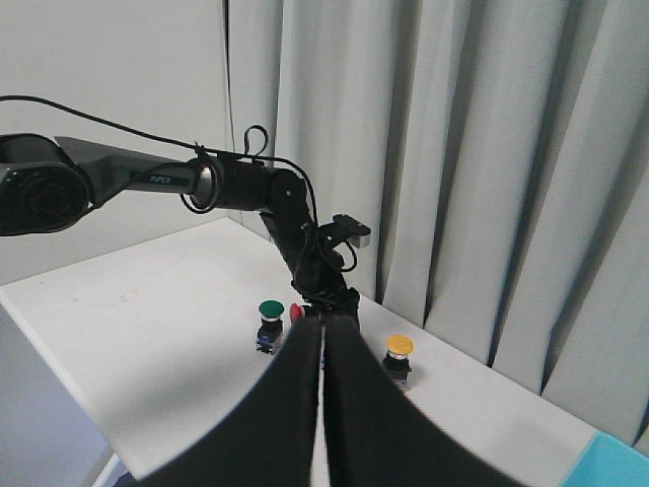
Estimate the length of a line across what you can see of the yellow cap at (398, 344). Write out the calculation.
Actual span ≈ 3.6 cm
Endpoints: (387, 344), (413, 344)
Span in the image = 413 − 387 = 26 px
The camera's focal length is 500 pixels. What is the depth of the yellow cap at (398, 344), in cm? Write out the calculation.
Distance from the camera = focal length × actual span / span in the image = 500 × 3.6 / 26 = 69.2 cm
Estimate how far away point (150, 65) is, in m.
0.886
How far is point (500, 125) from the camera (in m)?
0.636
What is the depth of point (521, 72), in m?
0.599
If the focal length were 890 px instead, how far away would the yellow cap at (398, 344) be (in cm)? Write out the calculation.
Distance from the camera = focal length × actual span / span in the image = 890 × 3.6 / 26 = 123.2 cm
